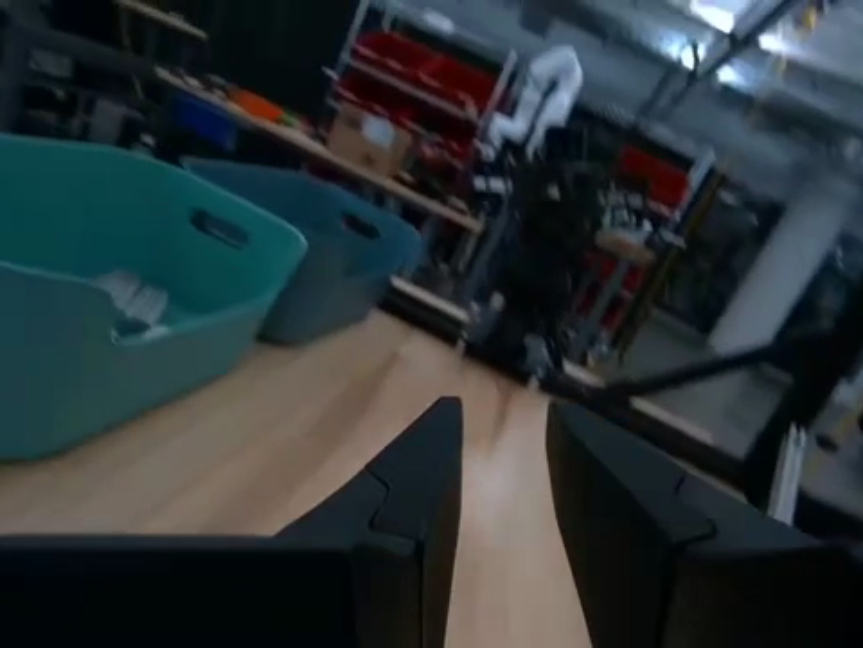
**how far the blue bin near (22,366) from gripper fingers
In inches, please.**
10.5

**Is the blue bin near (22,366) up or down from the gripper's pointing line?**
down

